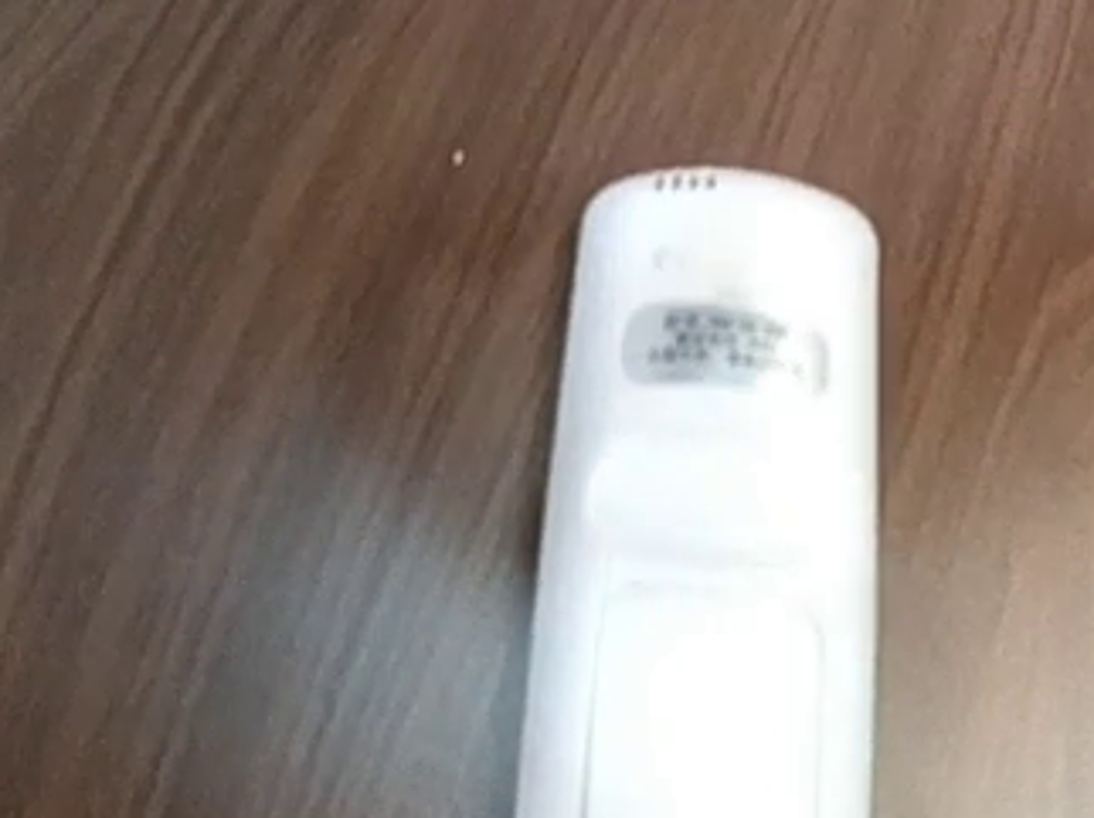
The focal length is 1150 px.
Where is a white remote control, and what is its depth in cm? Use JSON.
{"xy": [694, 775], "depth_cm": 13.1}
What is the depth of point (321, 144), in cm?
18.2
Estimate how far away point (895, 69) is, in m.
0.196
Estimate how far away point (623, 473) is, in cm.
14.5
